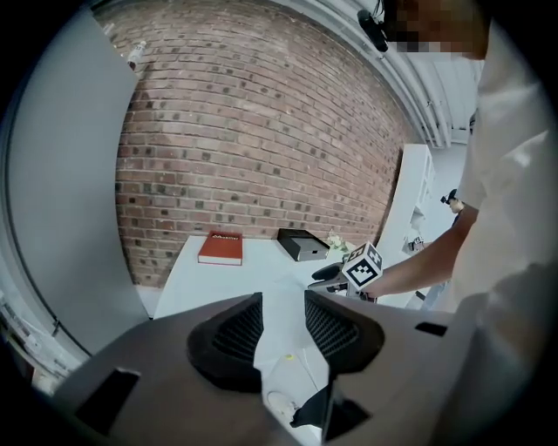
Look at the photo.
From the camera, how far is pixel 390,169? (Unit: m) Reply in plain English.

Roughly 1.081 meters from the viewpoint.

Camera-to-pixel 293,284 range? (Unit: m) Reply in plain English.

0.458 meters, roughly.

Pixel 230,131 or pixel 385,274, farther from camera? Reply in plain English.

Looks like pixel 230,131.

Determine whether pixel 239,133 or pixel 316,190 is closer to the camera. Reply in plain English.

It's pixel 239,133.

